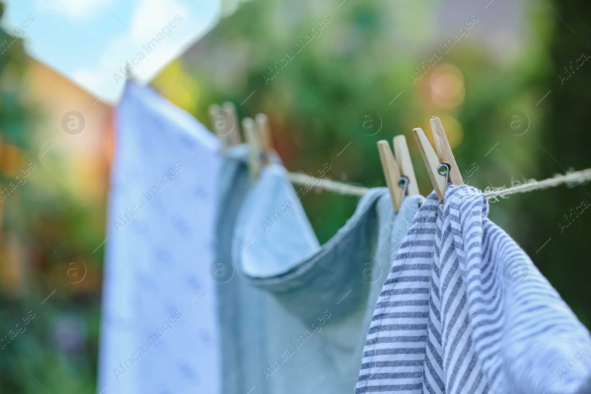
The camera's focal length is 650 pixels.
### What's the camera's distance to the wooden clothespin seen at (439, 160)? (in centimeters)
Close to 51.9 cm.

